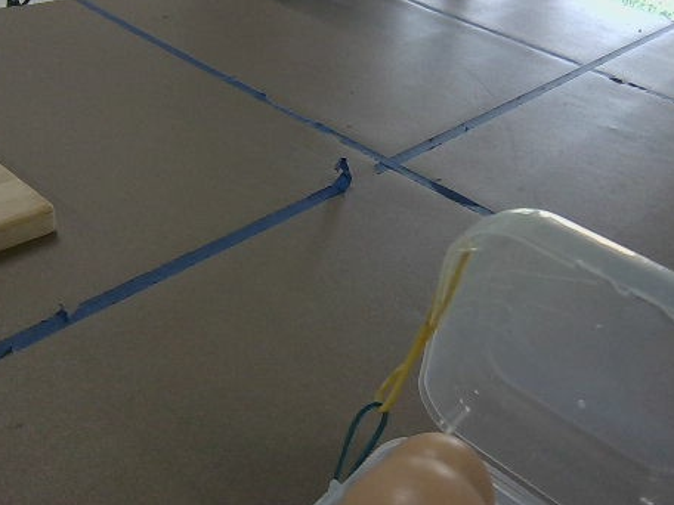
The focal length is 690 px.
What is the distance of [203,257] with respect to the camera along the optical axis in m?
0.39

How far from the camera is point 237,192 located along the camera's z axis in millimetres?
449

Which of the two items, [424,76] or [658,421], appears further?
[424,76]

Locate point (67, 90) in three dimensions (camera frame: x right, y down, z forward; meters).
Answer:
(-0.206, -0.124, 0.530)

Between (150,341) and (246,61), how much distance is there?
37.9cm

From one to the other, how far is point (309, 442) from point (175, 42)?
47.4cm

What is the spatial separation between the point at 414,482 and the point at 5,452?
0.18m

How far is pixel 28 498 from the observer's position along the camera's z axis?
0.838 feet

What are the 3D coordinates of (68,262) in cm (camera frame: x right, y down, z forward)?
(-14.1, 0.5, 36.7)

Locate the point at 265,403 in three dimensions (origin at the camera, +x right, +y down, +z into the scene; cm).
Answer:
(-3.2, 6.7, 30.8)

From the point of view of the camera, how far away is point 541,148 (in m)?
0.58

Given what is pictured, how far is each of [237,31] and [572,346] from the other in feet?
1.89

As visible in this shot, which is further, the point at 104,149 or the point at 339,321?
the point at 104,149

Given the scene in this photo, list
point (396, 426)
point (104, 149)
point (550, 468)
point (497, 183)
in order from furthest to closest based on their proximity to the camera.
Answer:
point (497, 183) → point (104, 149) → point (396, 426) → point (550, 468)

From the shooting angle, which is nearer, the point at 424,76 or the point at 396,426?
the point at 396,426

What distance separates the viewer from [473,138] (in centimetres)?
58.0

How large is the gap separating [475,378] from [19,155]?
33.8 centimetres

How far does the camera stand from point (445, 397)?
0.25 metres

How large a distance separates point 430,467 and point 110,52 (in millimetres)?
539

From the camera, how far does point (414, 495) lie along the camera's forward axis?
0.508 feet

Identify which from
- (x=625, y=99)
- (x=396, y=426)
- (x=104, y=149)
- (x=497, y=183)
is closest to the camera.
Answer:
(x=396, y=426)

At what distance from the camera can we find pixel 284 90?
0.60m

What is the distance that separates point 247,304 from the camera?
360 mm
